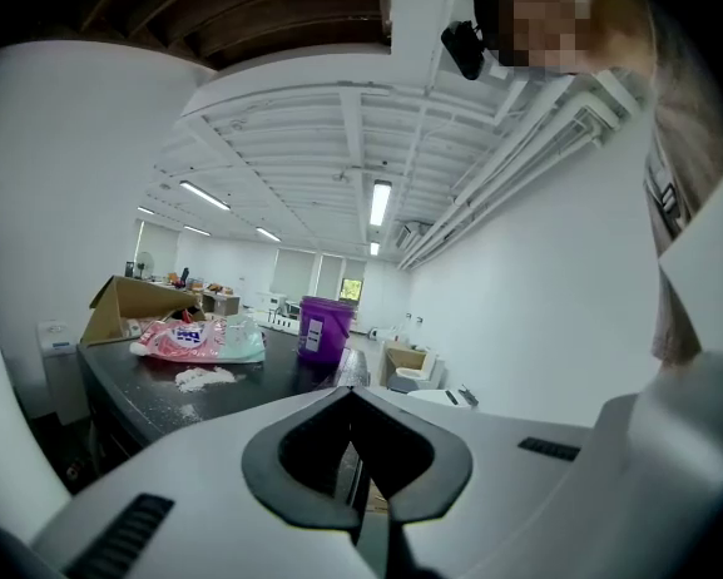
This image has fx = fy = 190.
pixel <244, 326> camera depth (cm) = 37.7
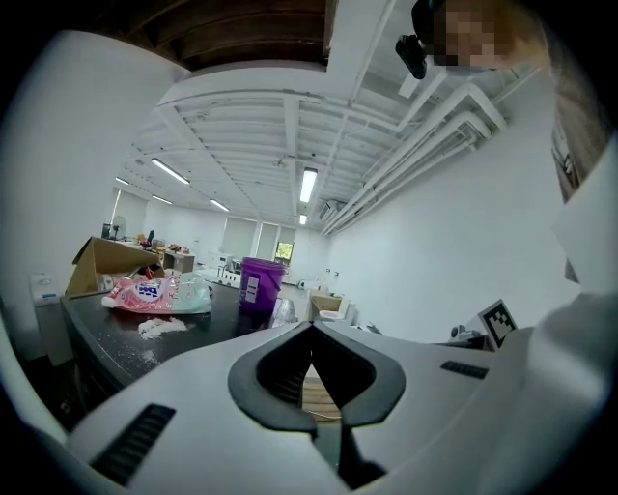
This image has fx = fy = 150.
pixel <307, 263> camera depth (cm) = 455.6
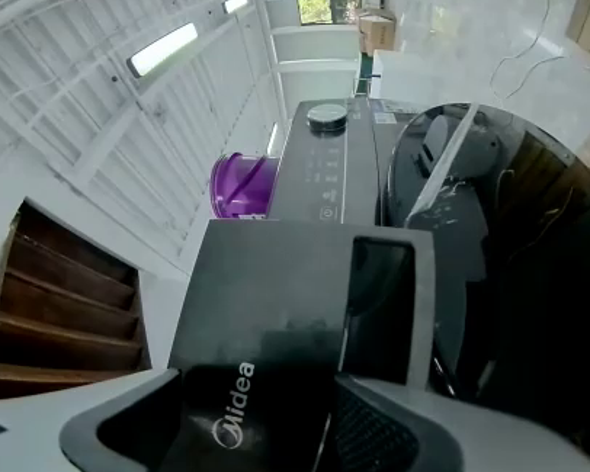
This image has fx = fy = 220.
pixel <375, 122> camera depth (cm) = 33.9
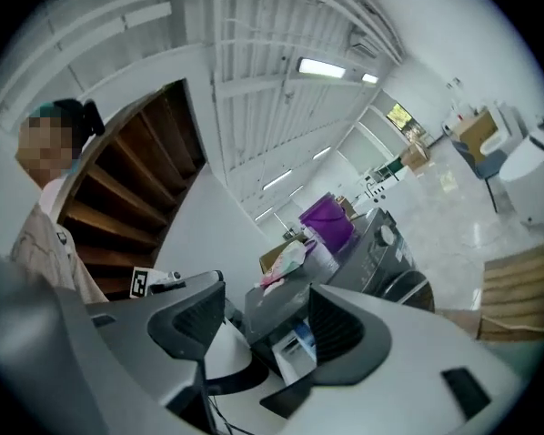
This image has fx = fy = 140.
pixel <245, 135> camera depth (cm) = 209.0
